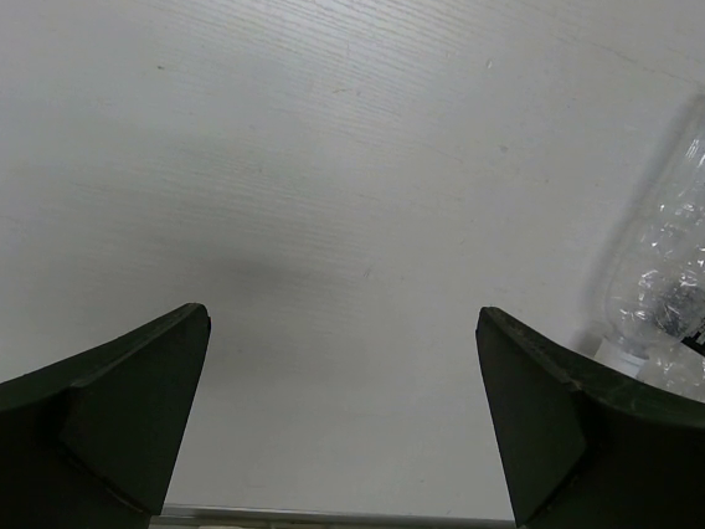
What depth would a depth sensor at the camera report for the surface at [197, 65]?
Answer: 266mm
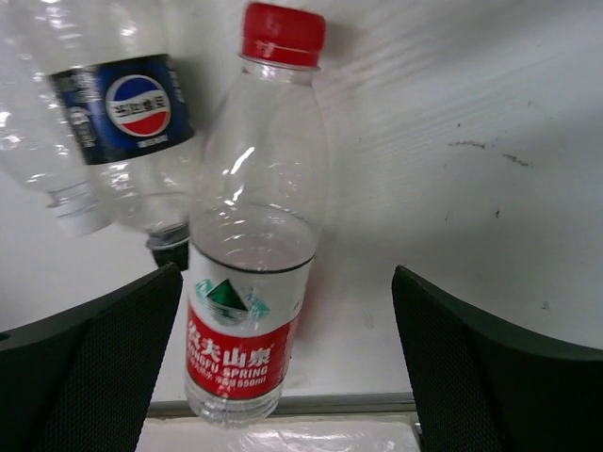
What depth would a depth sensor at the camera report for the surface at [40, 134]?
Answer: 211mm
